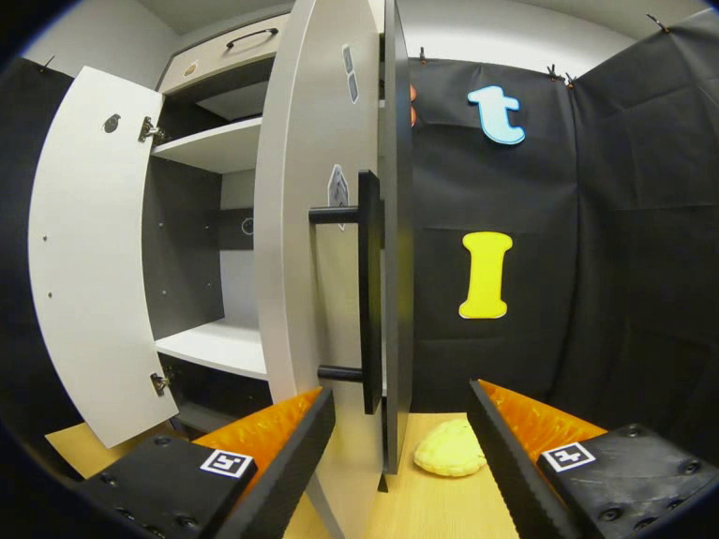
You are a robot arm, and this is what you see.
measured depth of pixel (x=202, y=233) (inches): 26.7
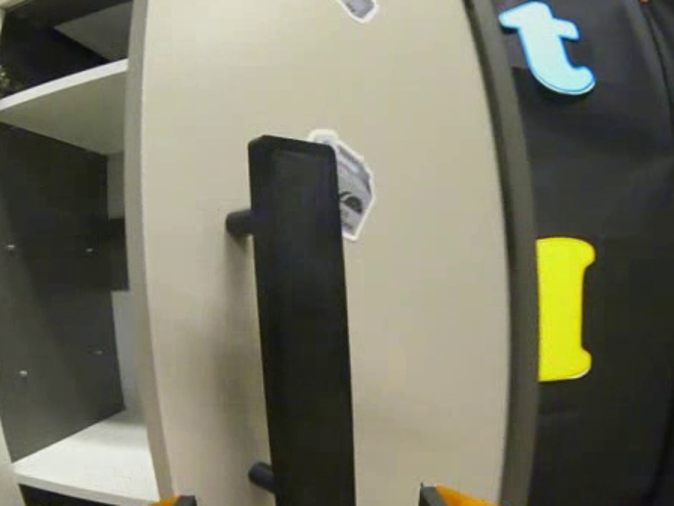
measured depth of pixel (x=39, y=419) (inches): 17.5
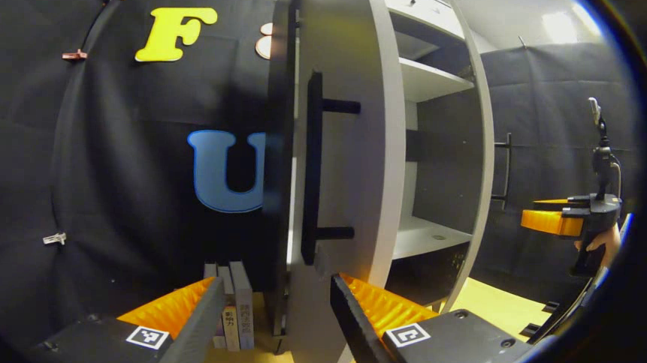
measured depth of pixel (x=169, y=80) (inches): 24.5
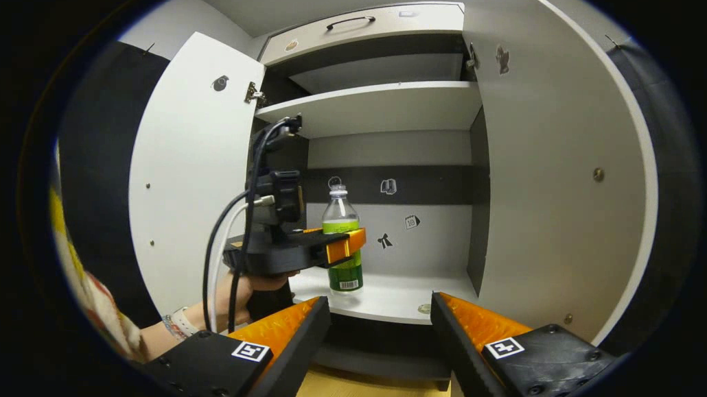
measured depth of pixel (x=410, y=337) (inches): 18.9
